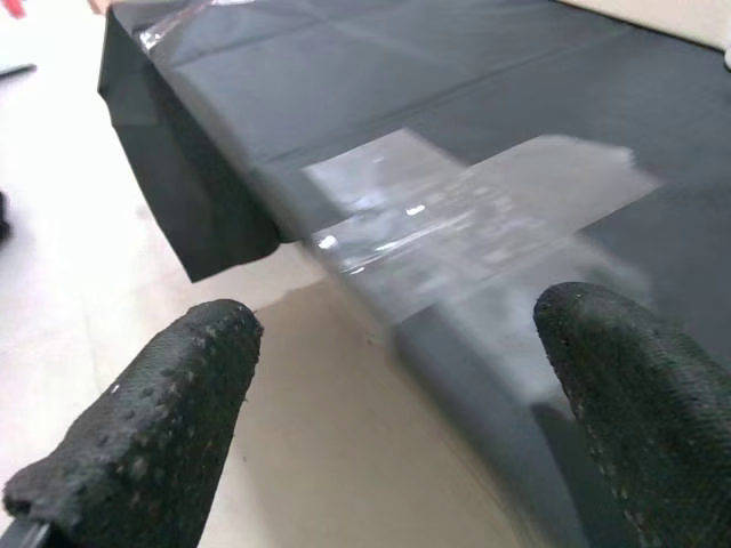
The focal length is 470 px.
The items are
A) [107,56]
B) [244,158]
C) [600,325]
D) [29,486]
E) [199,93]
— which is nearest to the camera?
[29,486]

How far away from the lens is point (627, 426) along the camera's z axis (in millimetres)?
70

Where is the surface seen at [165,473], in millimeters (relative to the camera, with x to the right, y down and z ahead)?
(-27, 26, 61)

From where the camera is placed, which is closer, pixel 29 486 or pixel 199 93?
pixel 29 486

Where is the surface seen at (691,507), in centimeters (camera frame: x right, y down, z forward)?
(4.3, 3.0, 6.0)

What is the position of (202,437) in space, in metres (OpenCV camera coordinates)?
(-0.026, 0.025, 0.071)

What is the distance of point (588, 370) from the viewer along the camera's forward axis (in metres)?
0.081

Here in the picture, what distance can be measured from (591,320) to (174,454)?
0.238 feet

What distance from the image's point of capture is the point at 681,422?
0.200 feet

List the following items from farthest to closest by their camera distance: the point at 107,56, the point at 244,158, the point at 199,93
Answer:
the point at 107,56 → the point at 199,93 → the point at 244,158

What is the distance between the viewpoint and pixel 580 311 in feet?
0.282

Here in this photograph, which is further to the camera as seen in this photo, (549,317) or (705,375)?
(549,317)

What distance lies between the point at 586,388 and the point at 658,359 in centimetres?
1.6

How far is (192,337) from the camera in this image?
76mm

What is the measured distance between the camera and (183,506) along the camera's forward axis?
6.6 cm

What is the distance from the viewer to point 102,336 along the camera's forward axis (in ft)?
3.028

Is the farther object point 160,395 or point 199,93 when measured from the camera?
point 199,93

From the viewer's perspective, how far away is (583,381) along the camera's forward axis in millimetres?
82

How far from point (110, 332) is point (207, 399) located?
0.993 m

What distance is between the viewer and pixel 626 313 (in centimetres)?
7.9

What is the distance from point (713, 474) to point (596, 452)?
0.024 m

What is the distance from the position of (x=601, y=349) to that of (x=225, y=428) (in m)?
0.067
